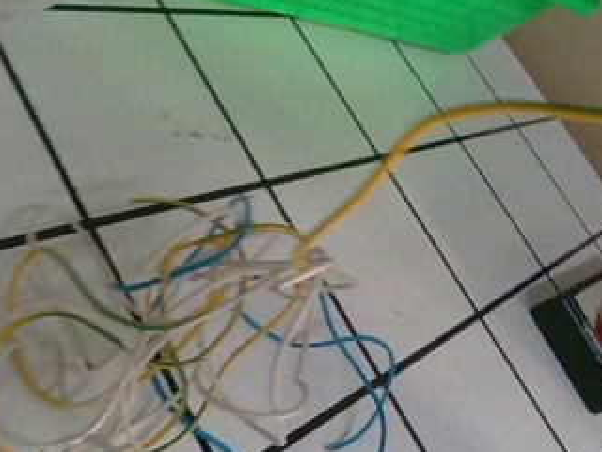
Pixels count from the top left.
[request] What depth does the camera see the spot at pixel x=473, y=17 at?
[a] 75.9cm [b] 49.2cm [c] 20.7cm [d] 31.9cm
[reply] b
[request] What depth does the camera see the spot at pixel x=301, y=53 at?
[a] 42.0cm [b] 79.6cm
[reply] a
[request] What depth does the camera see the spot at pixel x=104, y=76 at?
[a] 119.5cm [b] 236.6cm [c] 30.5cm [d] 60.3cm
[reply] c
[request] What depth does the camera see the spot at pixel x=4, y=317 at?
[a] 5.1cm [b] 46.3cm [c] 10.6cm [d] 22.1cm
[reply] d
